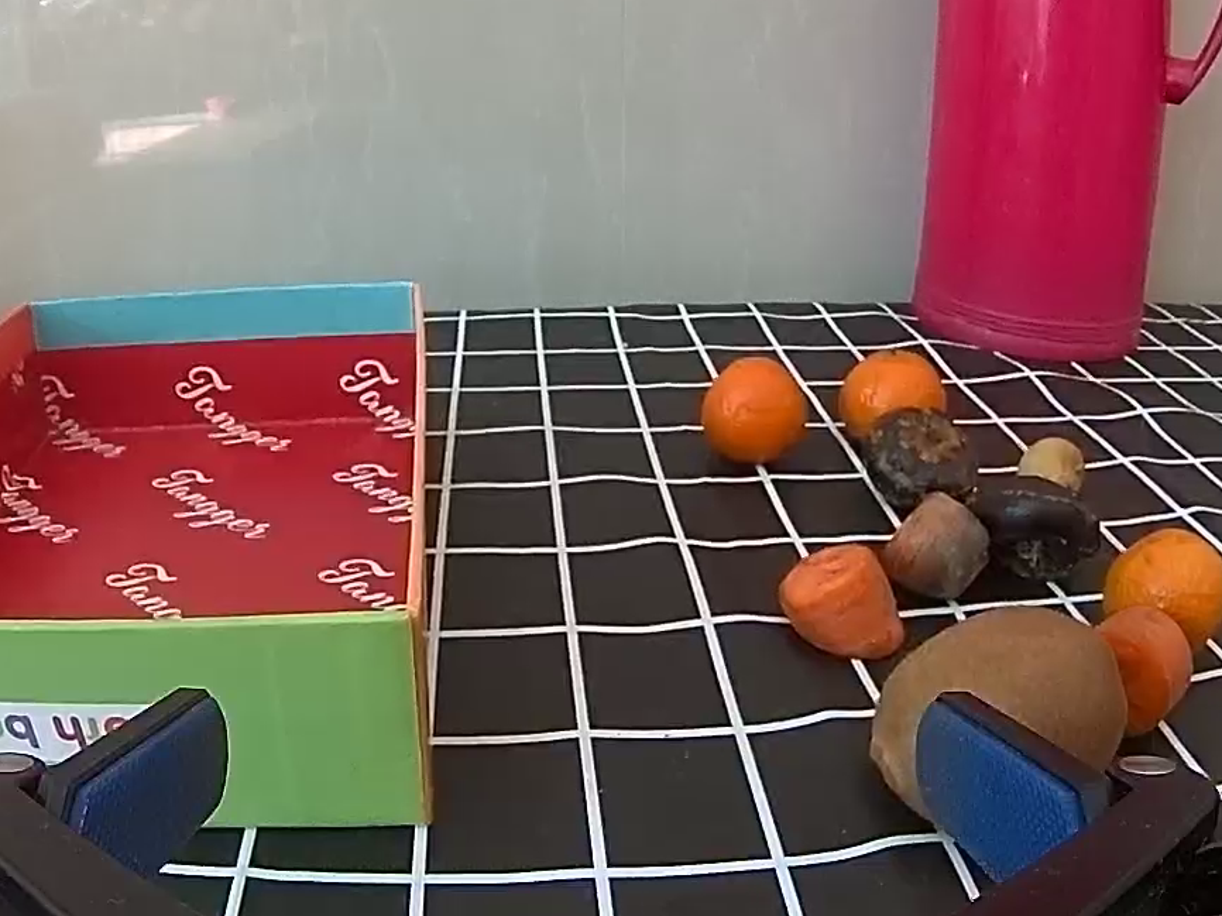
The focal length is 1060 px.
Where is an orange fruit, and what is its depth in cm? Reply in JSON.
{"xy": [752, 410], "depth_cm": 37.7}
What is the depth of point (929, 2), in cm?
54.7
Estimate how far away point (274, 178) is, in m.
0.566
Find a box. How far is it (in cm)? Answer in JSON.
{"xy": [124, 505], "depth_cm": 35.0}
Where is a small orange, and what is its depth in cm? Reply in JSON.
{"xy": [893, 378], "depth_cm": 39.0}
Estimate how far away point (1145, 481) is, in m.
0.377
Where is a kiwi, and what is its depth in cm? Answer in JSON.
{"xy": [1042, 665], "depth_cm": 20.7}
